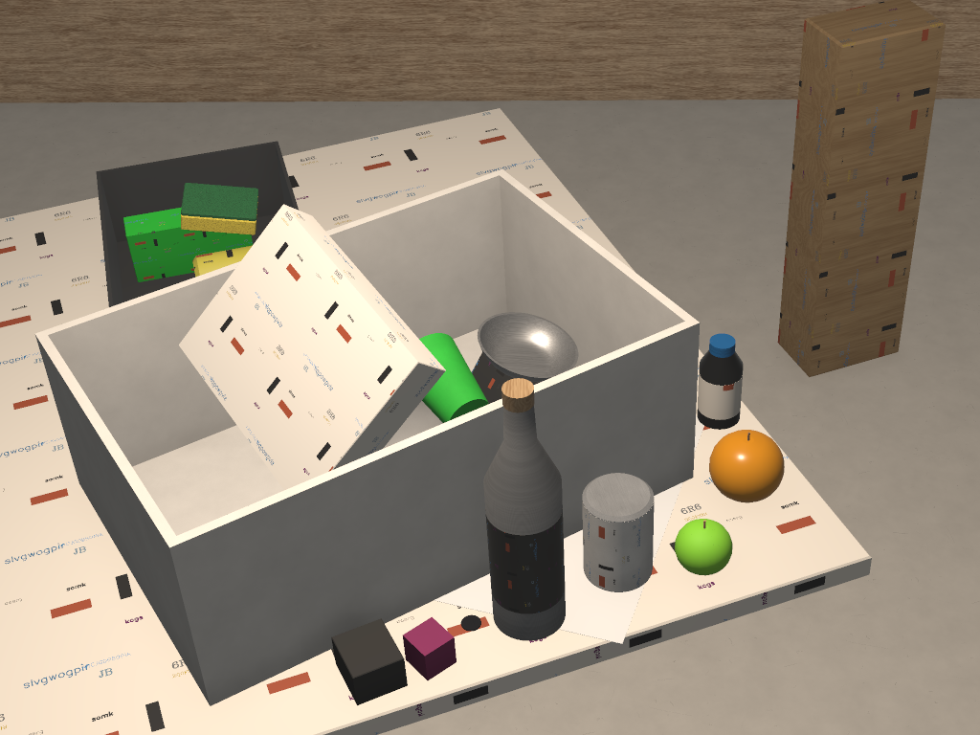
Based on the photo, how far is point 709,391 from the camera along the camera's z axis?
174.1 cm

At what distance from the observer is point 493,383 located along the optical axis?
1.70 metres

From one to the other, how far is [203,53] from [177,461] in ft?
8.11

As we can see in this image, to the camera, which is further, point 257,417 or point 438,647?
point 257,417

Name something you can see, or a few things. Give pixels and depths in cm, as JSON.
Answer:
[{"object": "box", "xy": [369, 661], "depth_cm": 145.6}, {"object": "bowl", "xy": [526, 345], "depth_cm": 170.2}]

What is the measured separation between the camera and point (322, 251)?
5.124 feet

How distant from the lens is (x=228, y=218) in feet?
6.53

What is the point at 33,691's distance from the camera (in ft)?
4.93

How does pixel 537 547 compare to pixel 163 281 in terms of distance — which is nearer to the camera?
pixel 537 547

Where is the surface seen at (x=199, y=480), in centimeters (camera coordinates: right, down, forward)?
(-34.1, 13.3, 174.1)

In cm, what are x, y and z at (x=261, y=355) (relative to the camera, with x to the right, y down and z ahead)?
(-24.4, -1.3, 158.3)

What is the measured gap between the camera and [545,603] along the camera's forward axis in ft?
4.90

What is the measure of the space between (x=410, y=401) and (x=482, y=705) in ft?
3.32

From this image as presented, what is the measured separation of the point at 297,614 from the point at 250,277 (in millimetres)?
378

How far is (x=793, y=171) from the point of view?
2834 mm

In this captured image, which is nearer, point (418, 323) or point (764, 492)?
point (764, 492)

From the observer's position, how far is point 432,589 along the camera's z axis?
5.128ft

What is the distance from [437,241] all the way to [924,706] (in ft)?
3.70
